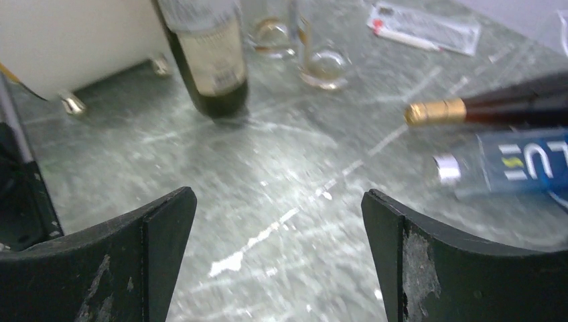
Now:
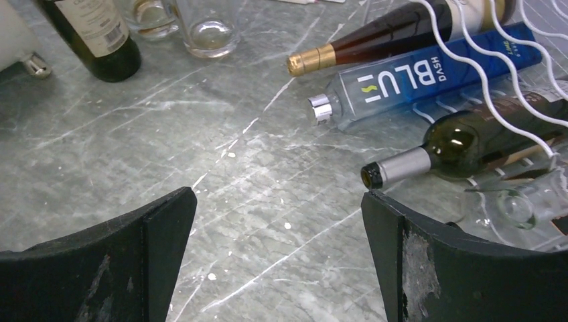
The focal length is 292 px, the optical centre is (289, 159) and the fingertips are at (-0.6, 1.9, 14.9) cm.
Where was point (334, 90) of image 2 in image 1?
[467, 154]
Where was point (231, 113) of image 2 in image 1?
[333, 150]
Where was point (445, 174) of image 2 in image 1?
out of view
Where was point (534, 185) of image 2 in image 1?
out of view
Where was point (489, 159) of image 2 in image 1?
out of view
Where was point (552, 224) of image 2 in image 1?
out of view
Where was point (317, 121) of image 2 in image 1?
[437, 183]
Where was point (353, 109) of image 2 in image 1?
[489, 181]
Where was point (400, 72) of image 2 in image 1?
[556, 153]
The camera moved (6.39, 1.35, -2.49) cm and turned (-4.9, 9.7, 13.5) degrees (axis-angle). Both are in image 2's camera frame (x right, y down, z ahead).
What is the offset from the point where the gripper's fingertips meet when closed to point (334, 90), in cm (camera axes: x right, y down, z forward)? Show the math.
Match in image 1: (467, 154)
Lens distortion: small
Without the rotation = (467, 154) rotated by (4.9, -9.7, -13.5) degrees = (399, 97)
Shift in x = 399 − 334 = 65 px
Pixels from centre = 399 − 289 = 110 px
Depth = (focal length × move right − pixels from centre × move ahead) ÷ shift = (292 × 6.39 − 110 × (-2.49)) ÷ 65 = (1865.88 − (-273.9)) ÷ 65 = 2139.78 ÷ 65 = 32.9 cm
Right of the camera = (x − centre x) × depth ÷ focal length = (334 − 289) × 32.9 ÷ 292 = 5.1 cm
Down from the camera = (y − centre y) × depth ÷ focal length = (90 − 159) × 32.9 ÷ 292 = -7.8 cm
From the fingertips = (right, down, depth) − fingertips = (5.1, -7.8, 32.9) − (-0.6, 1.9, 14.9) = (5.7, -9.7, 18.0) cm
Is that point where the fingertips would close? no
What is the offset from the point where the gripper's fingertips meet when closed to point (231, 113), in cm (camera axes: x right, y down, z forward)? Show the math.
Match in image 1: (333, 150)
Lens distortion: small
Without the rotation = (333, 150) rotated by (4.9, -9.7, -13.5) degrees = (278, 121)
Shift in x = 278 − 231 = 47 px
Pixels from centre = 278 − 289 = -11 px
Depth = (focal length × move right − pixels from centre × move ahead) ÷ shift = (292 × 6.39 − (-11) × (-2.49)) ÷ 47 = (1865.88 − 27.39) ÷ 47 = 1838.49 ÷ 47 = 39.1 cm
Right of the camera = (x − centre x) × depth ÷ focal length = (231 − 289) × 39.1 ÷ 292 = -7.8 cm
Down from the camera = (y − centre y) × depth ÷ focal length = (113 − 159) × 39.1 ÷ 292 = -6.2 cm
From the fingertips = (right, down, depth) − fingertips = (-7.8, -6.2, 39.1) − (-0.6, 1.9, 14.9) = (-7.2, -8.1, 24.2) cm
Is that point where the fingertips would close? no
